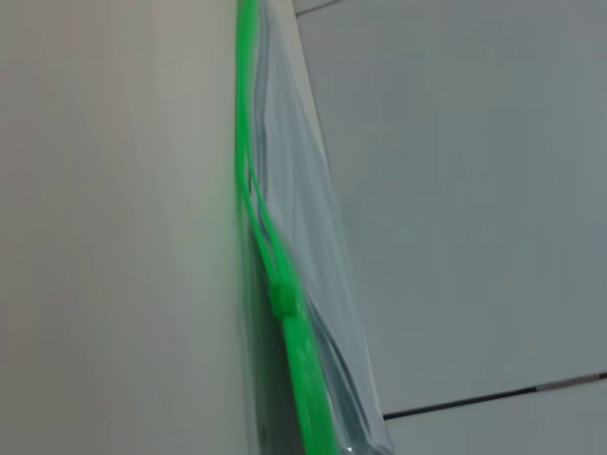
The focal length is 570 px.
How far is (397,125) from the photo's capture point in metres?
0.49

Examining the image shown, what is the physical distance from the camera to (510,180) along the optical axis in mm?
452

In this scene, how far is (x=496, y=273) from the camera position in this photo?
0.44 meters

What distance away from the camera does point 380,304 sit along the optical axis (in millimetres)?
453

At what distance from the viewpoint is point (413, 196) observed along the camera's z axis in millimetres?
469

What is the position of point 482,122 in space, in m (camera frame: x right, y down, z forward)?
(0.140, -0.086, 0.470)

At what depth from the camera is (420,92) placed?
0.49 metres

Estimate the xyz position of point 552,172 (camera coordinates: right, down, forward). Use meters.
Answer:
(0.187, -0.043, 0.446)

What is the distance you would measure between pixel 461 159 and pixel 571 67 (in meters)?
0.11

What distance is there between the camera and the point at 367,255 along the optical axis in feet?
1.53

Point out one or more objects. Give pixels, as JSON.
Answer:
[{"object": "zipper", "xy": [284, 300]}]

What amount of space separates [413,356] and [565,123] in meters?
0.22

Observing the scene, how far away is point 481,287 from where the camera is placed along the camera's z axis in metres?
0.44

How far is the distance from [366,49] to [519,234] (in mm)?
209

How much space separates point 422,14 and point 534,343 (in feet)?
0.96
